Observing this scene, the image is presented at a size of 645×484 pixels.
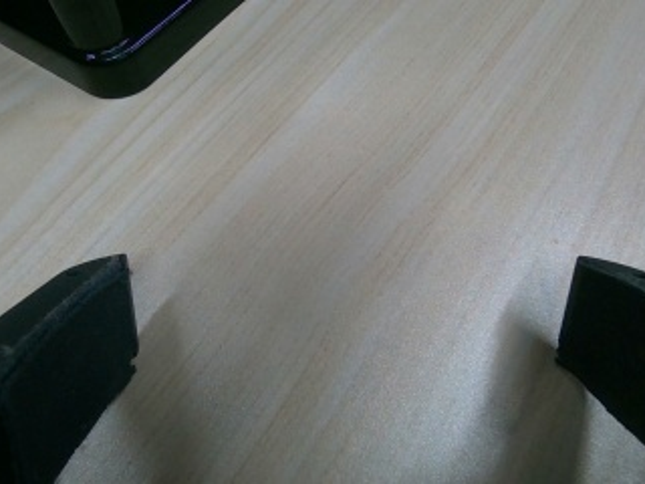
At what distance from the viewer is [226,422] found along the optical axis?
9.2 centimetres

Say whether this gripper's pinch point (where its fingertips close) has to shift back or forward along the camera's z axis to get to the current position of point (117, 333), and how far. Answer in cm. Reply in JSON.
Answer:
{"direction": "back", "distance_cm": 3.7}

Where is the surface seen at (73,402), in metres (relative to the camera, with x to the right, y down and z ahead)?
(-0.038, 0.024, 0.065)

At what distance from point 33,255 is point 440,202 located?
10.6 cm

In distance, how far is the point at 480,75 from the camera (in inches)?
5.49

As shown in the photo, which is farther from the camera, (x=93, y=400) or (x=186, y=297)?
(x=186, y=297)

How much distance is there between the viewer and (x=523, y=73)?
0.140 metres

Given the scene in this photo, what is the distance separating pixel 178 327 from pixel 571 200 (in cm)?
10.7

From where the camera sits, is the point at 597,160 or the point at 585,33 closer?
the point at 597,160

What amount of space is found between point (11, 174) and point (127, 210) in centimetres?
3.6

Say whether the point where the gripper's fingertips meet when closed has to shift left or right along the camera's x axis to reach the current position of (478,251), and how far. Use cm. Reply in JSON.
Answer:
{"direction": "right", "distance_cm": 3.4}

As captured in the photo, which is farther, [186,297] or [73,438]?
[186,297]

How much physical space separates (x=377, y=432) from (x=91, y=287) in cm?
6.3

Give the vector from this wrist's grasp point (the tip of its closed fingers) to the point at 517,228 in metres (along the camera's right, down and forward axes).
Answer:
(0.045, -0.011, 0.002)

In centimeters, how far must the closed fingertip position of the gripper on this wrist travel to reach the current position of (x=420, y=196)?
2.9

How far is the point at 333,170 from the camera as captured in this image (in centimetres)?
12.2

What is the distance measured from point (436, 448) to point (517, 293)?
42 millimetres

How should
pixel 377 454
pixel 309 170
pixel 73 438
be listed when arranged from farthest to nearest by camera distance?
pixel 309 170, pixel 377 454, pixel 73 438

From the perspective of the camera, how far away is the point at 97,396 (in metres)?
0.072

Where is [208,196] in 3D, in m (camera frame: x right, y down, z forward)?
(-0.031, -0.012, 0.116)

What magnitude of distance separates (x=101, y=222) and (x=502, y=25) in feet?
0.468

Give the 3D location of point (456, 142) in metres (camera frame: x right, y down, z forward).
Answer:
(0.039, -0.029, 0.127)

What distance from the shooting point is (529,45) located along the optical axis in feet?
0.479

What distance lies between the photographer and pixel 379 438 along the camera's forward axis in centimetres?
9.2

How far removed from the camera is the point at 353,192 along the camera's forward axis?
0.119m

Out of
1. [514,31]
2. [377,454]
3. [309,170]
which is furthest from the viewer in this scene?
[514,31]

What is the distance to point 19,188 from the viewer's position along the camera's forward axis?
0.379 feet
